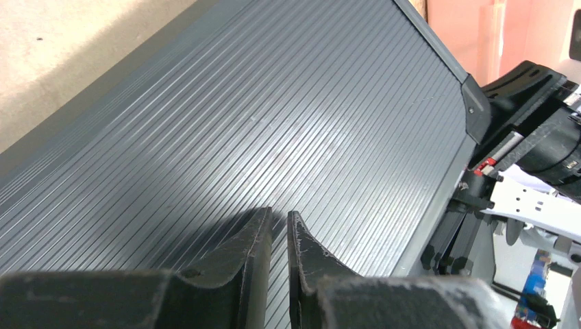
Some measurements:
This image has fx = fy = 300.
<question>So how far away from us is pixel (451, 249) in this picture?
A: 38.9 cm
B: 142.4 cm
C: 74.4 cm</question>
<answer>C</answer>
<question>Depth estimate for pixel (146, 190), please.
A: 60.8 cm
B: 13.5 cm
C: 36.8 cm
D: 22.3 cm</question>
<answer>B</answer>
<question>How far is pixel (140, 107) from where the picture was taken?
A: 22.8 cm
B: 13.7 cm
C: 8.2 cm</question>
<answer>B</answer>
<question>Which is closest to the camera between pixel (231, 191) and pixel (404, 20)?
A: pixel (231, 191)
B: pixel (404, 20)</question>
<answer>A</answer>
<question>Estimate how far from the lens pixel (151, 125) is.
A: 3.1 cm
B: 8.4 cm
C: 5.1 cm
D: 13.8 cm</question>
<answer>D</answer>
